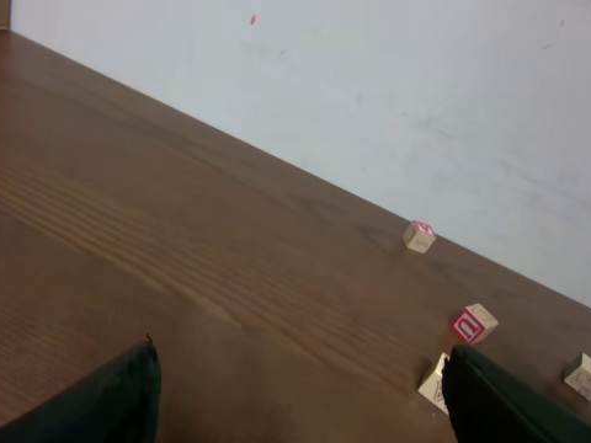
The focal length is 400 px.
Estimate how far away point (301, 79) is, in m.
0.545
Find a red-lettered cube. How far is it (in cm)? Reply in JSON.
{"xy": [474, 324], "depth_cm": 41.4}
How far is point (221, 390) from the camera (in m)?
0.263
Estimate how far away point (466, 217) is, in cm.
59.1
